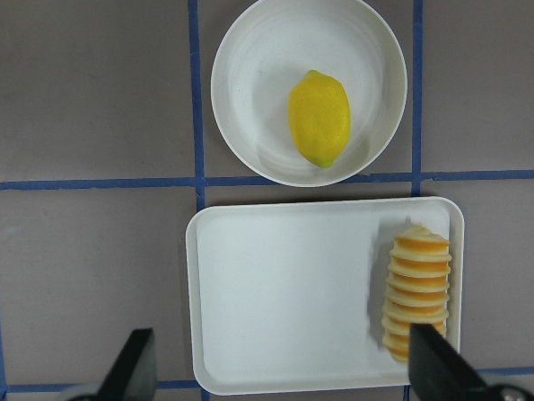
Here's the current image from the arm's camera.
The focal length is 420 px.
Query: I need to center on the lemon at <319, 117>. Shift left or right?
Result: That's right.
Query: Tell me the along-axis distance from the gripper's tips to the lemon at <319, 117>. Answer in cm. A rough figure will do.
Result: Roughly 24 centimeters ahead of the tips.
